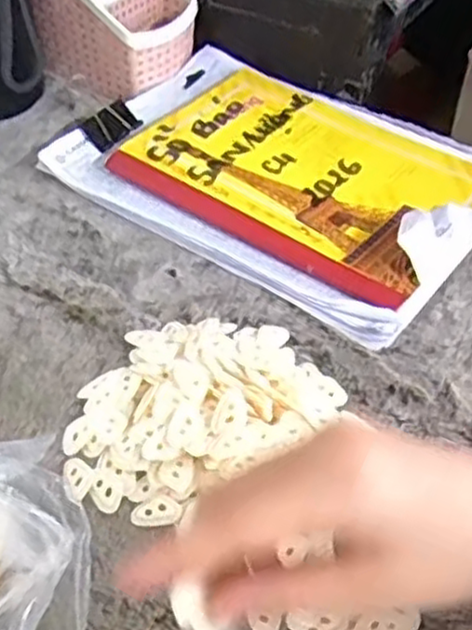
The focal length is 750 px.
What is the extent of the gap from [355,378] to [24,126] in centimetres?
35.7

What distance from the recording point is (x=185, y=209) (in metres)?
0.531

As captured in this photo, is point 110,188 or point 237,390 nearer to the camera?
point 237,390

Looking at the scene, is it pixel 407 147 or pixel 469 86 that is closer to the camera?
pixel 407 147

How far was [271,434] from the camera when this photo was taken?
0.385m

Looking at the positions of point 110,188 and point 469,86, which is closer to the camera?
point 110,188

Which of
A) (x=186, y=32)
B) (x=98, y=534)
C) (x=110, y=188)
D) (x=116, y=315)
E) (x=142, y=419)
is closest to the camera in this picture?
(x=98, y=534)

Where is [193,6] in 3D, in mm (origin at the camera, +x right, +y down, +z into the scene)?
(-35, -256, 646)

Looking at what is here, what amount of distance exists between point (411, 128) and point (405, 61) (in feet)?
1.081

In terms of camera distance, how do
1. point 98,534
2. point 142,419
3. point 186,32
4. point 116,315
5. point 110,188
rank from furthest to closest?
point 186,32 → point 110,188 → point 116,315 → point 142,419 → point 98,534

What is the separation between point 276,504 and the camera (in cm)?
22.8

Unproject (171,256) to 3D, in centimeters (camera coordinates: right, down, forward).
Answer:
(-4.2, -3.8, 50.2)

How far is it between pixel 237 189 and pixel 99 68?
19.4 cm

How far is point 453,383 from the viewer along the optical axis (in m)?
0.432

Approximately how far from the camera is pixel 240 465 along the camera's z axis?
372 millimetres

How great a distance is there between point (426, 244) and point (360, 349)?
0.089 m

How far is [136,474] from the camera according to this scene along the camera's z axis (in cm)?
38.2

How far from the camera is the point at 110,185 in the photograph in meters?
0.551

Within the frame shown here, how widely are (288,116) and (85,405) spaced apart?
31.1 cm

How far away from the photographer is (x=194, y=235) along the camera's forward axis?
515mm

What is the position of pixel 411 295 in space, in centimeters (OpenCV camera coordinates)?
(10.9, -1.2, 46.3)

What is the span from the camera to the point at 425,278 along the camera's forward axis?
0.469 meters

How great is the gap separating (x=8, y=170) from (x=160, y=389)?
25.1 centimetres
